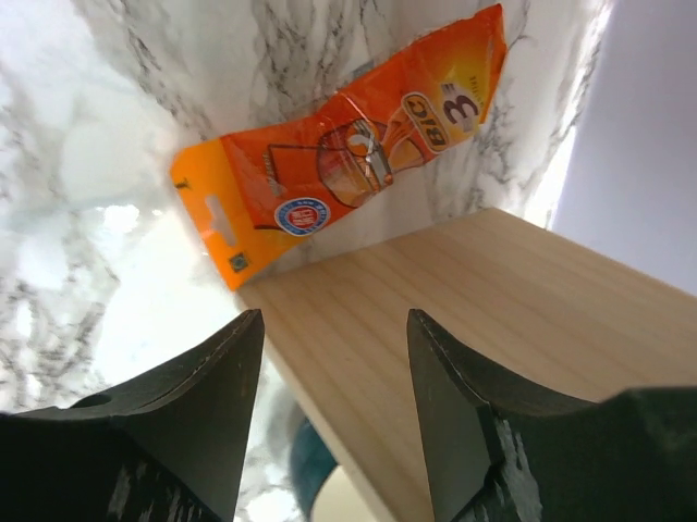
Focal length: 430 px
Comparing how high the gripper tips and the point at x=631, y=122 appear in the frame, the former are lower.
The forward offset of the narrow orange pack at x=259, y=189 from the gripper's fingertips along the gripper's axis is 6 centimeters.
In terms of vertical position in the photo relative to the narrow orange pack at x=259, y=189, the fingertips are further down.
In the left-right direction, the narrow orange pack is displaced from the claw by 3 centimeters left.
